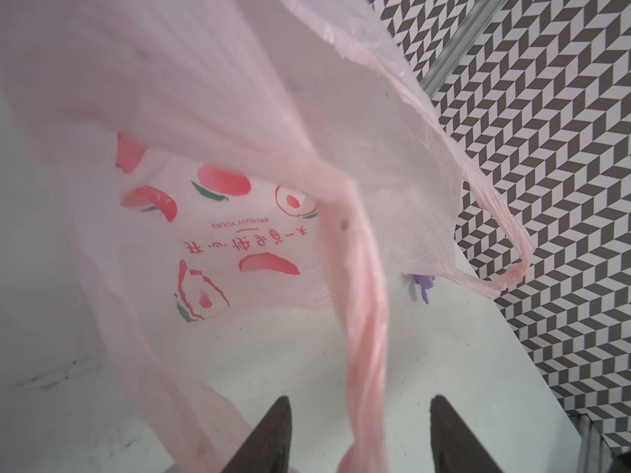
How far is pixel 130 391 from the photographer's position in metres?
0.197

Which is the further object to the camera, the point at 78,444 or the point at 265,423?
the point at 78,444

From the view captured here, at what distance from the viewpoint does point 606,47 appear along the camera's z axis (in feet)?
1.242

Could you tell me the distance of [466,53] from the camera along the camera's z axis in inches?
20.91

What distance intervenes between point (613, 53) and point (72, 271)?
0.732m

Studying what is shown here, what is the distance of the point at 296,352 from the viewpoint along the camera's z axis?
267 mm

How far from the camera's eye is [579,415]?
1.435 feet

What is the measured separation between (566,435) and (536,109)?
551 mm

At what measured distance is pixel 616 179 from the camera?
1.263ft

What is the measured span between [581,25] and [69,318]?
0.741 m

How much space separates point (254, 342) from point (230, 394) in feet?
0.147

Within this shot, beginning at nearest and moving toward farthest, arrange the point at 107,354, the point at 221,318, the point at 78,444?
the point at 78,444, the point at 107,354, the point at 221,318

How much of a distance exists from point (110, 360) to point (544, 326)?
69.4cm

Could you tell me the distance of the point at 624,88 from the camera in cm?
36.8

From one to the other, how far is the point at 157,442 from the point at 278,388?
0.091 metres

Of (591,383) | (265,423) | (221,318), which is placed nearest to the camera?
(265,423)

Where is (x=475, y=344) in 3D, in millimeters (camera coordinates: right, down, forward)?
(268, 168, 399)

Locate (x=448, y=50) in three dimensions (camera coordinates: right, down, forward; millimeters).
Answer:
(279, -359, 537)

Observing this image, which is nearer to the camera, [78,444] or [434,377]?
[78,444]

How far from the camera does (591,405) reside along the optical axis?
432mm

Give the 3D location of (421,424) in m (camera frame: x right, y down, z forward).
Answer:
(0.122, 0.203, 0.278)

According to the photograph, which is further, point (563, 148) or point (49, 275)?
point (563, 148)

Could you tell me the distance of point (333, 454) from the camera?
227 mm
